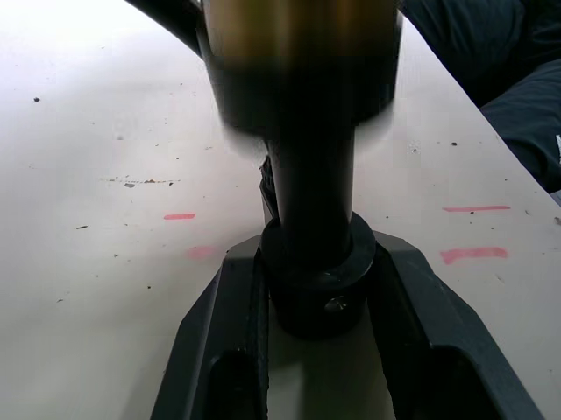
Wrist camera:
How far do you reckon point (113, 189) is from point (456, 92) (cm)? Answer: 18.0
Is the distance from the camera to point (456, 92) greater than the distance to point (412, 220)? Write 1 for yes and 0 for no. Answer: 1
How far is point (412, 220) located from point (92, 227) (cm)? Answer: 11.4
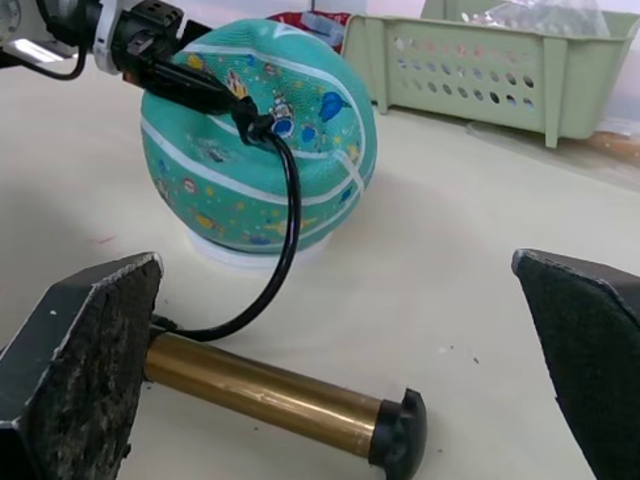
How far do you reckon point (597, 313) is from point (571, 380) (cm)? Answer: 1.4
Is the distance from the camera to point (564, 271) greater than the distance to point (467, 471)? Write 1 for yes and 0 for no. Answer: 0
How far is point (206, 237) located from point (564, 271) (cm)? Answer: 29.5
